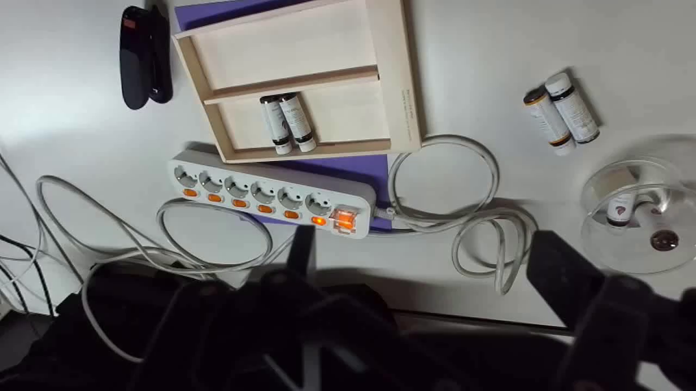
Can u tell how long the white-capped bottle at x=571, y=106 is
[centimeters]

8.2 cm

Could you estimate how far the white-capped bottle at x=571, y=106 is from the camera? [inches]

16.4 in

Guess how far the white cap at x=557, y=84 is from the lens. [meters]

0.411 m

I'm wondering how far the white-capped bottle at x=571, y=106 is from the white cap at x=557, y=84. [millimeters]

28 mm

